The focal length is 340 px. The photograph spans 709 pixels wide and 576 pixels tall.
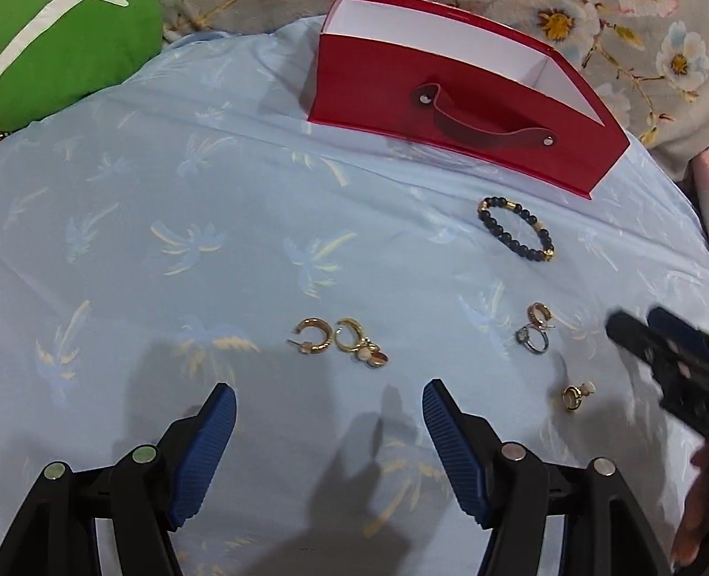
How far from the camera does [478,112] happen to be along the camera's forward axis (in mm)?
258

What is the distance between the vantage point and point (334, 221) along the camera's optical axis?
20.6 centimetres

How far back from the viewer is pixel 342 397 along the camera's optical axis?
144mm

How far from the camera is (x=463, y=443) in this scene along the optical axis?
0.082m

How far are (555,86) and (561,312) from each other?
38.2 cm

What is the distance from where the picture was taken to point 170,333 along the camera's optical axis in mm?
145

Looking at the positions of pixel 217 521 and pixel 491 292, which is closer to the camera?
pixel 217 521

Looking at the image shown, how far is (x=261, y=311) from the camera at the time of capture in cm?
16.2

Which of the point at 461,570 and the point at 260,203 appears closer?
the point at 461,570

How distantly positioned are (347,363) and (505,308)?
10.5 centimetres

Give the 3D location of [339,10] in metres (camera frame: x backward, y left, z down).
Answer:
(-0.327, 0.010, -0.357)

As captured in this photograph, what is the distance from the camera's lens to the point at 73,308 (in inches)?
5.46

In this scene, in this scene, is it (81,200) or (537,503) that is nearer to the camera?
(537,503)

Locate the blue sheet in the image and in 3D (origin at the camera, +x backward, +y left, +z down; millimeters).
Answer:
[107, 247], at (-165, 149, -26)

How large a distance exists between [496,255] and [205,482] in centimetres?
21.3

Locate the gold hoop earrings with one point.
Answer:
[326, 339]

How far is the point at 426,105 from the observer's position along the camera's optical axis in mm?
261

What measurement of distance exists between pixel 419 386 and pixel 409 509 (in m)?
0.058

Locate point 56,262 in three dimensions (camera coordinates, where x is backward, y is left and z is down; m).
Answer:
(-0.151, 0.187, -0.018)
